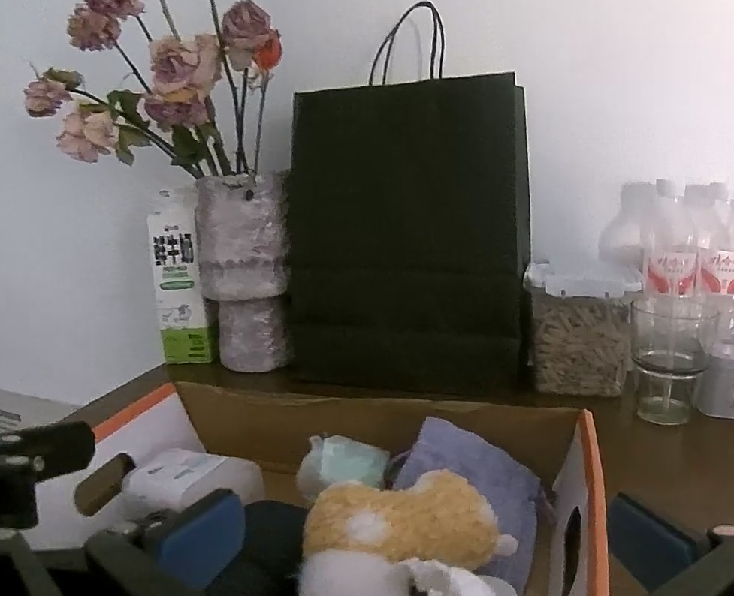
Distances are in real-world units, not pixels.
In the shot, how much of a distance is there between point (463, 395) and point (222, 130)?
431mm

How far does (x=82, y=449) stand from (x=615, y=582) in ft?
0.949

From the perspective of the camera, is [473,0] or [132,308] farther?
[132,308]

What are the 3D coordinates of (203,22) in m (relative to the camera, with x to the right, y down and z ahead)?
(-0.246, -0.407, 0.726)

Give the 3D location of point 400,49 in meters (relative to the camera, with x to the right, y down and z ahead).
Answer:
(0.035, -0.307, 0.639)

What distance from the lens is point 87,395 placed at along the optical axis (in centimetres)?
98.7

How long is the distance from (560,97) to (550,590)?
0.522m

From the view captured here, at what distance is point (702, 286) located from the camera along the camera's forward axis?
51.9 cm

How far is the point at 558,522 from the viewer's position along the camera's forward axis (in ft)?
1.026

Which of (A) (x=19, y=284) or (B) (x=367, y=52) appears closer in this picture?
(B) (x=367, y=52)

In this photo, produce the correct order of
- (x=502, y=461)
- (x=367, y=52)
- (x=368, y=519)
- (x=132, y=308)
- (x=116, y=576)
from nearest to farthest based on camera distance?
(x=116, y=576) → (x=368, y=519) → (x=502, y=461) → (x=367, y=52) → (x=132, y=308)

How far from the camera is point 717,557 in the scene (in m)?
0.067

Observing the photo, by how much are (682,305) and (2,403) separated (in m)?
1.388

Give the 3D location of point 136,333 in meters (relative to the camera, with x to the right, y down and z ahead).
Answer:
(-0.394, 0.052, 0.896)

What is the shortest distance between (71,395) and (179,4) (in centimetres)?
75.4

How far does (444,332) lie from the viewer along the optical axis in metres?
0.572

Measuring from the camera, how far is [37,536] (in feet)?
0.925

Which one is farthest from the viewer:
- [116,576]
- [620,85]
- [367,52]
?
[367,52]

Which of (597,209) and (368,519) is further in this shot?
(597,209)

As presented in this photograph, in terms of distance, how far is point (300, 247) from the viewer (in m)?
0.620

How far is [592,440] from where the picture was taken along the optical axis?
0.991 feet

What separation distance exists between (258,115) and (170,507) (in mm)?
493

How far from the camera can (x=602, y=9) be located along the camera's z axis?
1.775ft
